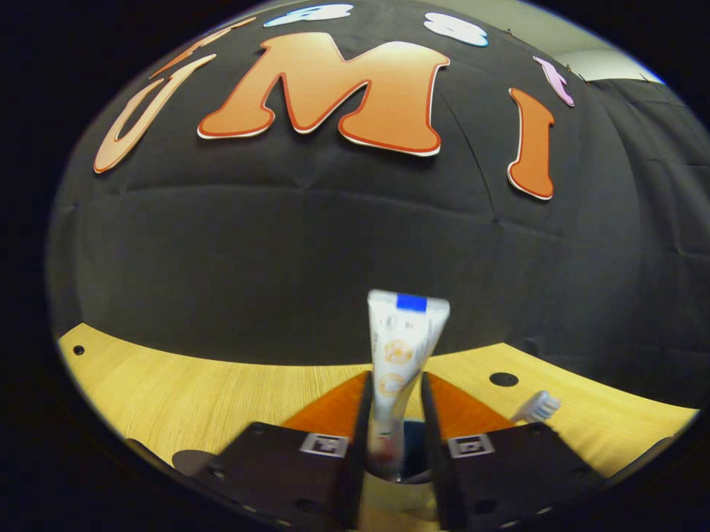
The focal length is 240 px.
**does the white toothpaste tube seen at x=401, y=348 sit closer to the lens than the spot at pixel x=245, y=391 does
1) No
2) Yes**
2

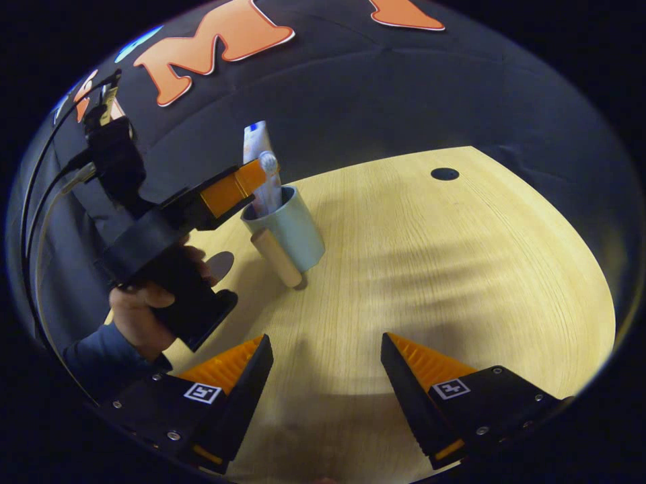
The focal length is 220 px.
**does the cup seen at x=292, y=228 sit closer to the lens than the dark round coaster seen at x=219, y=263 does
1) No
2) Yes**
2

